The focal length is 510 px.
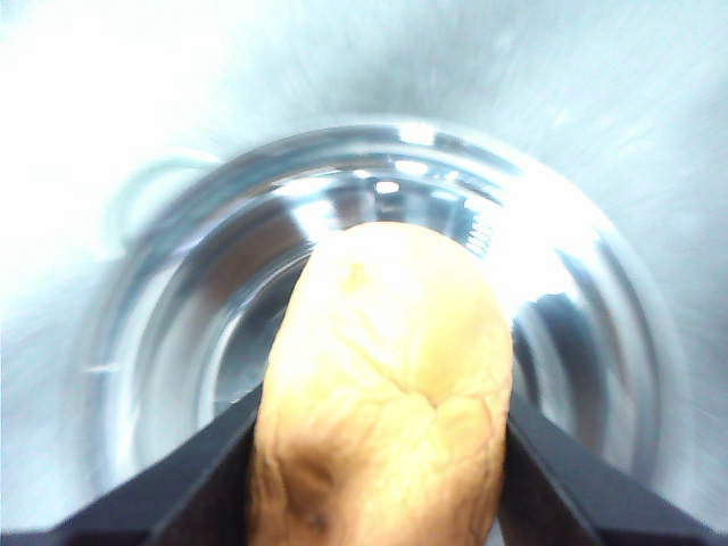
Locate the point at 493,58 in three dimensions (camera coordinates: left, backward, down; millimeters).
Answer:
(-95, -413, -170)

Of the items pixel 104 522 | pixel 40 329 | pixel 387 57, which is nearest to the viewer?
pixel 104 522

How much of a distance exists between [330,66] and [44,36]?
0.800 feet

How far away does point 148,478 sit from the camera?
7.9 cm

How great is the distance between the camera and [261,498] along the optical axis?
0.092m

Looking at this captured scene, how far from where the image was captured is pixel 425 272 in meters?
0.106

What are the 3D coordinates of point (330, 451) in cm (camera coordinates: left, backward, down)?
(0.8, -9.1, 3.2)

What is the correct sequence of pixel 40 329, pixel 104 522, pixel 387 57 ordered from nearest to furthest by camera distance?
pixel 104 522 → pixel 40 329 → pixel 387 57

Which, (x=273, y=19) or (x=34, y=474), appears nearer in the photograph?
(x=34, y=474)

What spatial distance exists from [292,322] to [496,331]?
0.140 ft

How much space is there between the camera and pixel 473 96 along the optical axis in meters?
0.405

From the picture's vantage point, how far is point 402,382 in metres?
0.093

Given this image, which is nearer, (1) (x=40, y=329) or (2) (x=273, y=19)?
(1) (x=40, y=329)

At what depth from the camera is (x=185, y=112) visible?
412 millimetres

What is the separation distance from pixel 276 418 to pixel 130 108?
0.396 metres

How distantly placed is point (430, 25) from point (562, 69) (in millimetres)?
114

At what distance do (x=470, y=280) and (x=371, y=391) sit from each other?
0.114ft

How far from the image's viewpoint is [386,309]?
0.326 feet

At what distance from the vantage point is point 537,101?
0.395m

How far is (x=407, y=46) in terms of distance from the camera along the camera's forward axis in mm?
427

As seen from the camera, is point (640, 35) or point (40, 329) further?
point (640, 35)

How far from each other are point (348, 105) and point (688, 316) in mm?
287

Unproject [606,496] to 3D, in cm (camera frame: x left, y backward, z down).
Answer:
(-3.4, -7.5, 3.3)
